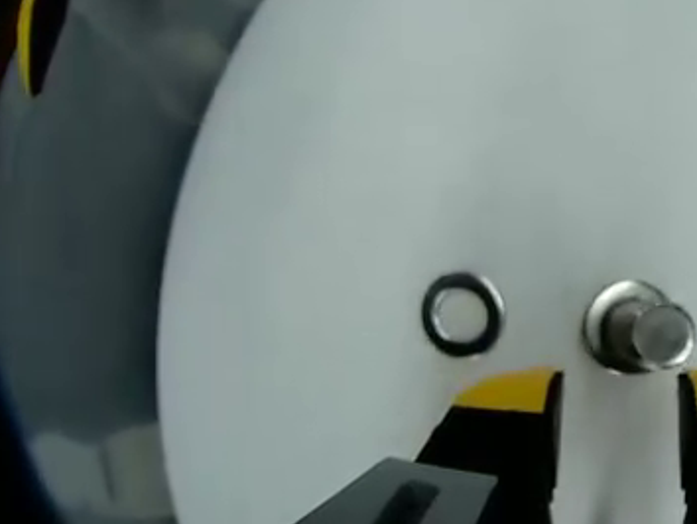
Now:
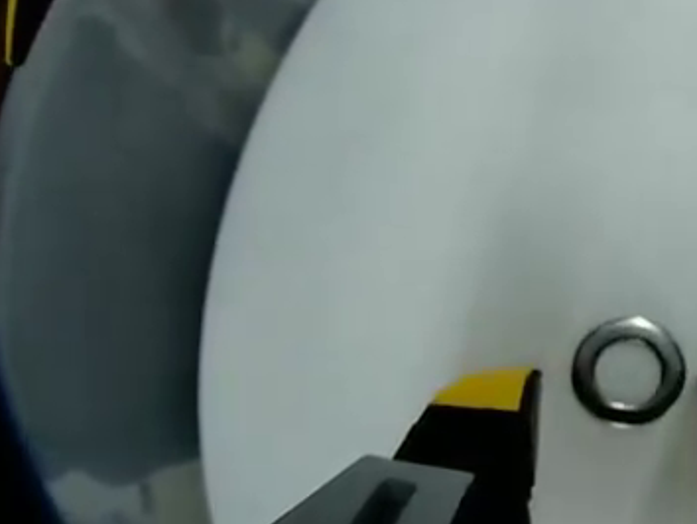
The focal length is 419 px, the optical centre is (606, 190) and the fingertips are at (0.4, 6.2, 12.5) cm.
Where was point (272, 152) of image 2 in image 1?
[231, 140]
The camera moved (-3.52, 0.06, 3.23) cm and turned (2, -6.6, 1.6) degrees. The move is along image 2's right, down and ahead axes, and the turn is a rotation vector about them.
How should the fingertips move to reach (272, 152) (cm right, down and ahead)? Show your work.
In image 1: (231, 140)
Lens distortion: too large to triangulate
Estimated depth ≈ 15.5 cm
Right of the camera ≈ -16.2 cm
Down from the camera ≈ -1.8 cm
From the fingertips = (right, down, depth) − fingertips = (-16.2, -1.8, 15.5) − (0.4, 6.2, 12.5) = (-16.6, -8.0, 3.0) cm
Between the fingers? no
